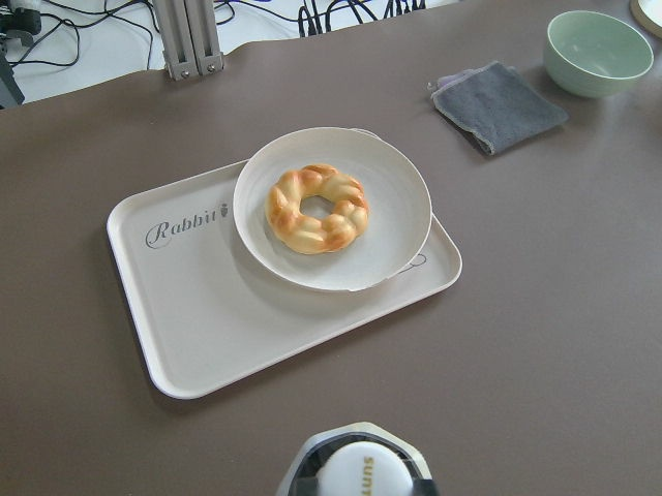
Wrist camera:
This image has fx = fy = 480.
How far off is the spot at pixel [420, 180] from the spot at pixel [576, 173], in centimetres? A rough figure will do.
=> ~20 centimetres.
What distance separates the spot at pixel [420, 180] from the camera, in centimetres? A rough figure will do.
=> ~50 centimetres.
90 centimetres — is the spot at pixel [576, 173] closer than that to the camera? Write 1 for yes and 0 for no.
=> 1
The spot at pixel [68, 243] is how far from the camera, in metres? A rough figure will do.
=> ~0.47 metres.
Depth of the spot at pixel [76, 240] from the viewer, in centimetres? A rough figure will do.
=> ~47 centimetres.
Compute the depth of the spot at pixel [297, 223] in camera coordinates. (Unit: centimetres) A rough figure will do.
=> ~46 centimetres.
